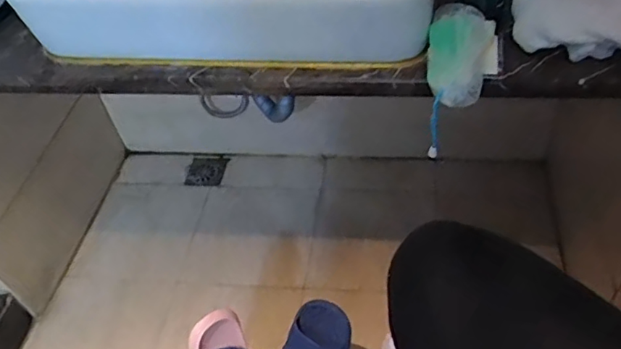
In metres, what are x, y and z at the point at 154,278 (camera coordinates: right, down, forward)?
(-0.362, 0.243, 1.342)

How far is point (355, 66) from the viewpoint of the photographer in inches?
27.45

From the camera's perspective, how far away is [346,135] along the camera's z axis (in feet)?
4.906

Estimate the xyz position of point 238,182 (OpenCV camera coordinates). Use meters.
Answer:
(-0.191, 0.020, 1.509)

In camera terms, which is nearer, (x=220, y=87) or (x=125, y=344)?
(x=220, y=87)

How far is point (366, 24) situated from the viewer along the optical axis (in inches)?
29.38

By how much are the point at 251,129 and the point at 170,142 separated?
23.9 centimetres

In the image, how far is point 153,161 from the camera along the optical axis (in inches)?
62.38

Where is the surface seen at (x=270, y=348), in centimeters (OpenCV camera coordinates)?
(-8.3, 36.8, 118.9)

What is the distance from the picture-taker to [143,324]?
1.266 m

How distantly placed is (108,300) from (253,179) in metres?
0.459

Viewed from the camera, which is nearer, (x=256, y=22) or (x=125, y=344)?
(x=256, y=22)

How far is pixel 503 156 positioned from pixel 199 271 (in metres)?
0.772

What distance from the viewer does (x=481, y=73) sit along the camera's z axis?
62.8cm

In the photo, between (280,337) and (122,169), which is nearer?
(280,337)

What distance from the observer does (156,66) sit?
0.749m

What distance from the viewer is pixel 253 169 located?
154.0 cm

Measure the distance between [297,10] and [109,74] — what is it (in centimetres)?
26.1

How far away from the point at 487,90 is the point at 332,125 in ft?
2.767

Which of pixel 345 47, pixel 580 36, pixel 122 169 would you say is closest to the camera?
pixel 580 36

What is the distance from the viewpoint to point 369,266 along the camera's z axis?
121.5cm

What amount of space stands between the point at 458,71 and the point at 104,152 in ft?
3.793

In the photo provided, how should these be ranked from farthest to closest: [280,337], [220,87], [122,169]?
[122,169], [280,337], [220,87]
